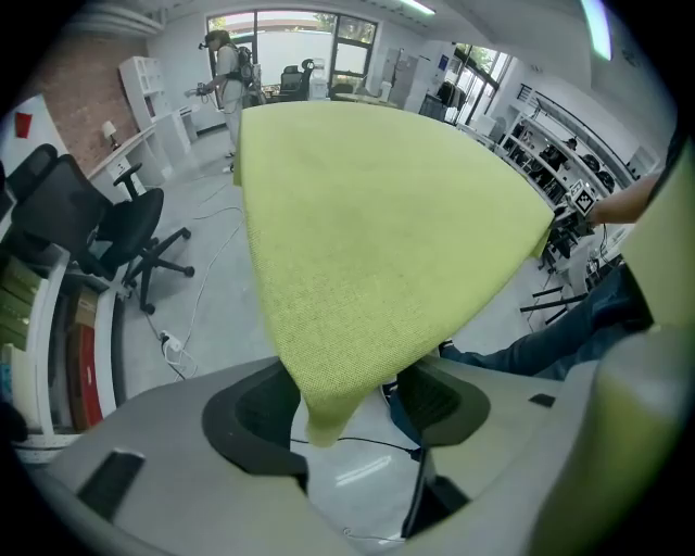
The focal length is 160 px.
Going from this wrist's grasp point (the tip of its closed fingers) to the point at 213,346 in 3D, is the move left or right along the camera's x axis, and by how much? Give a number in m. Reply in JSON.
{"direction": "left", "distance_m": 1.011}

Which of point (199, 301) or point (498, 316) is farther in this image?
point (498, 316)

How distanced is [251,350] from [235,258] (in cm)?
81.9

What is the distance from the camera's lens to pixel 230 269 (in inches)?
50.49

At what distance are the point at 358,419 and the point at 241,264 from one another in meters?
1.525

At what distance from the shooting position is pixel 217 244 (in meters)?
1.373

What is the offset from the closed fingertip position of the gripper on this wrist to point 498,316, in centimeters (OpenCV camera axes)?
(165.7, 42.5, 137.0)

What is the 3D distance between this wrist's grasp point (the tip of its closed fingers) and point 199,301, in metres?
1.605

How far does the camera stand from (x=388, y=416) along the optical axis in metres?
0.937

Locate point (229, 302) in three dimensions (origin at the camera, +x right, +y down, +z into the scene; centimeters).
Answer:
(-95.6, 22.7, 115.3)

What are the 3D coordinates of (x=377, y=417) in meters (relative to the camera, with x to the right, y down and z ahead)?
(0.186, 0.983, 0.928)

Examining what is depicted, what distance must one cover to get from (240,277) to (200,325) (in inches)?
20.02

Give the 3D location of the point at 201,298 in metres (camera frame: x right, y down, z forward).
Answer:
(-1.234, 0.201, 1.114)

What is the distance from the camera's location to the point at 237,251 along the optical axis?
4.515 feet

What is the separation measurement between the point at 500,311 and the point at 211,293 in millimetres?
2903

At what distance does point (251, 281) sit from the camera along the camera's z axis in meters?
1.268

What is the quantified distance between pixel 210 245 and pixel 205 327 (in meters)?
0.808

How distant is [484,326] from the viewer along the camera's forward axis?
4.594ft

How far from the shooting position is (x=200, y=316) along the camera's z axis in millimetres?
1046

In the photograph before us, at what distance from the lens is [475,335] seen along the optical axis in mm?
1342

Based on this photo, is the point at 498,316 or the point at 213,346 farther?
the point at 498,316

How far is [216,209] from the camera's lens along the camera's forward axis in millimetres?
1584

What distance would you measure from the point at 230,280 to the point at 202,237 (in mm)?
694
